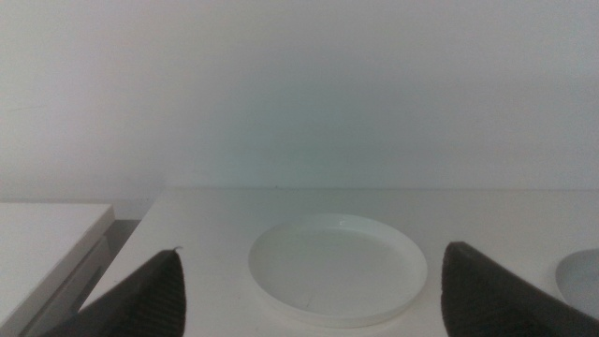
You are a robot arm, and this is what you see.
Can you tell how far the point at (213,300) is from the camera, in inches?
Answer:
The depth is 16.3 inches.
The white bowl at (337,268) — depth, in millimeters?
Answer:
That's 462 millimeters.
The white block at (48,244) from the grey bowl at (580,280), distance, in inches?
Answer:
Close to 23.4 inches.
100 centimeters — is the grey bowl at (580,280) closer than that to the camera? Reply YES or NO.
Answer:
YES
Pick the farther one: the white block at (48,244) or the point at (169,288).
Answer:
It's the white block at (48,244).
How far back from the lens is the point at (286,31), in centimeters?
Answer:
57.0 centimeters or so.
